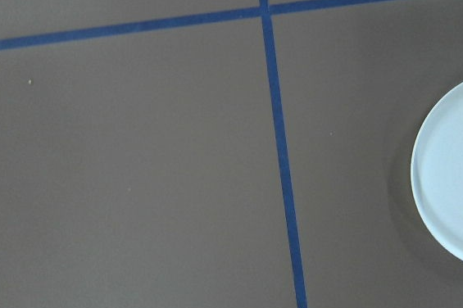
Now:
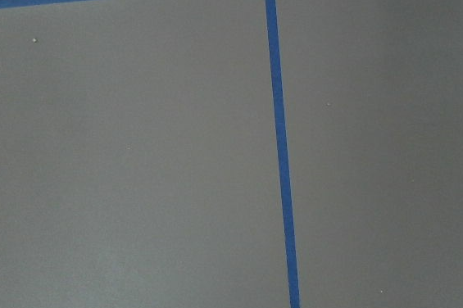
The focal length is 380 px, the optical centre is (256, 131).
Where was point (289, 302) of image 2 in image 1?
out of view
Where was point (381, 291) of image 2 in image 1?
out of view
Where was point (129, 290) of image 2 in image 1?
out of view
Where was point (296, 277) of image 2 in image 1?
out of view
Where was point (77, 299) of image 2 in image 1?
out of view
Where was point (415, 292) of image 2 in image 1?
out of view
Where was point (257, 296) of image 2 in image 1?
out of view
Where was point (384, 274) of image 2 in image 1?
out of view
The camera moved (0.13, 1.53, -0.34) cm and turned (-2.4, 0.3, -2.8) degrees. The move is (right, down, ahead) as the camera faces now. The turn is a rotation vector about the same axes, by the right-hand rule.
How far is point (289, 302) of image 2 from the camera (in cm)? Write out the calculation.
Same point in image 1: out of view, so can't triangulate
Estimated depth ≈ 39.4 cm
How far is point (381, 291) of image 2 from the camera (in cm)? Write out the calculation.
Same point in image 1: out of view, so can't triangulate
Estimated depth ≈ 39.2 cm
